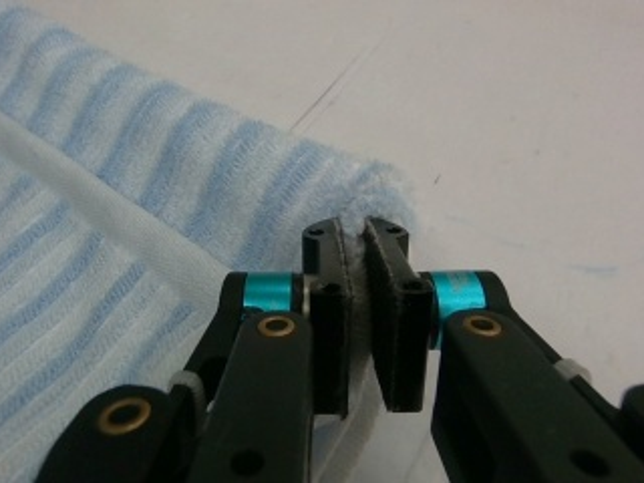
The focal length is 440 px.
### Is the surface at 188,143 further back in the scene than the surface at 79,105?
no

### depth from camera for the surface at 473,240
14.5 cm

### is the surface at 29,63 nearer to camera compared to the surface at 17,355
no

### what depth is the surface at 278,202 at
10.7 cm

